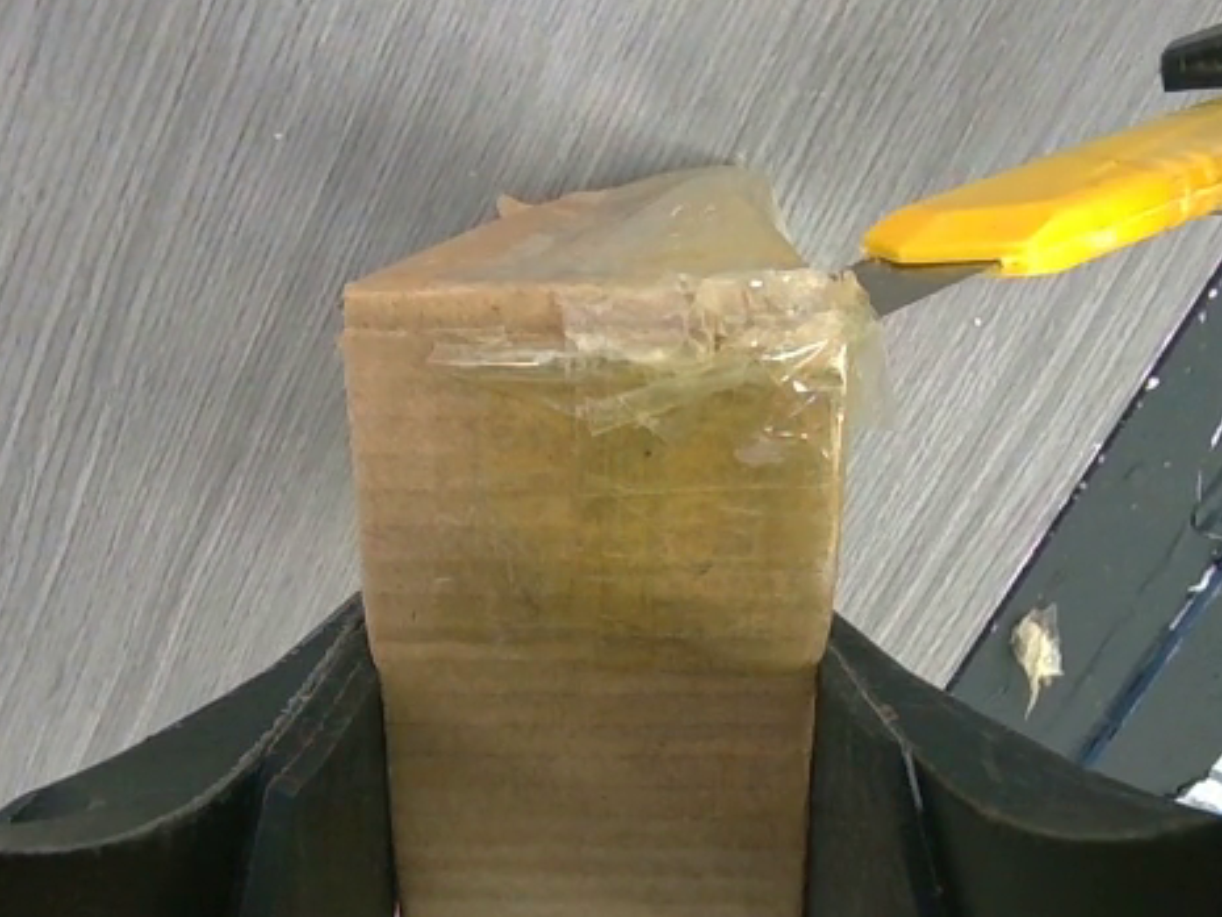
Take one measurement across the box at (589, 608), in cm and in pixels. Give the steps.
True size: about 4.9 cm
Edges: (366, 608), (831, 608)
Size in the image = 831 - 366 = 465 px
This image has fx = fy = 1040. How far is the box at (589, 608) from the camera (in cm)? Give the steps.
Depth = focal length * true size / size in the image = 1040 * 4.9 / 465 = 11.0 cm
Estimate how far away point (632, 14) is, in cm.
26.1
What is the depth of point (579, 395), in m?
0.101
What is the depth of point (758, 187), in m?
0.267
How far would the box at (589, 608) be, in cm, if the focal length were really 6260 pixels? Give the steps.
Depth = focal length * true size / size in the image = 6260 * 4.9 / 465 = 66.0 cm
